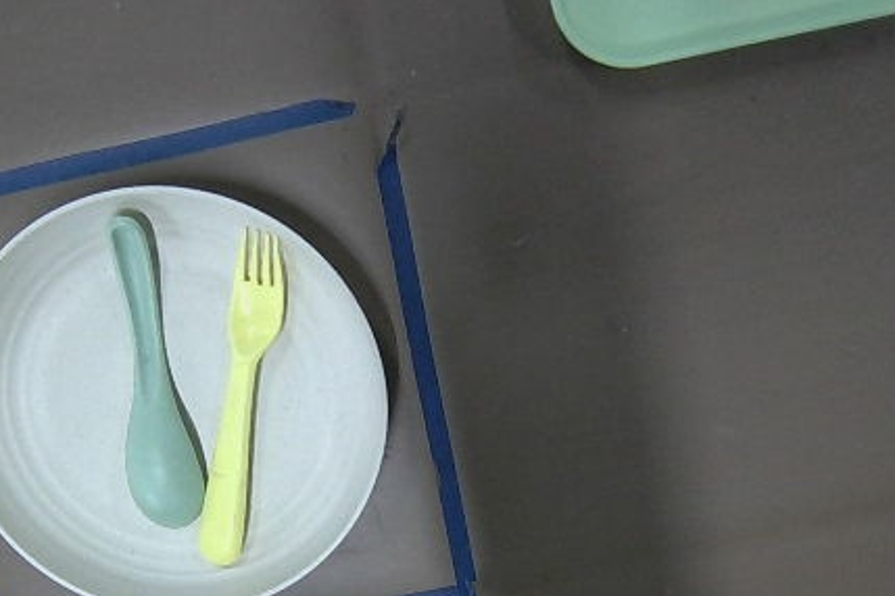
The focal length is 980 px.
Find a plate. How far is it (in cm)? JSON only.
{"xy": [42, 338], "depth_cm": 46.0}
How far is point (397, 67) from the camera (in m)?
0.424
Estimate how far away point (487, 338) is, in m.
0.458
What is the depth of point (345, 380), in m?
0.463
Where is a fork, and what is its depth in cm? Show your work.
Position in the image: (259, 271)
Opposite edges: (221, 563), (268, 233)
Span in the image = √((268 − 221)² + (563 − 233)²) = 333 px
Physical span ≈ 16.2 cm
Distance = focal length × physical span ÷ span in the image = 980 × 16.2 ÷ 333 = 47.7 cm
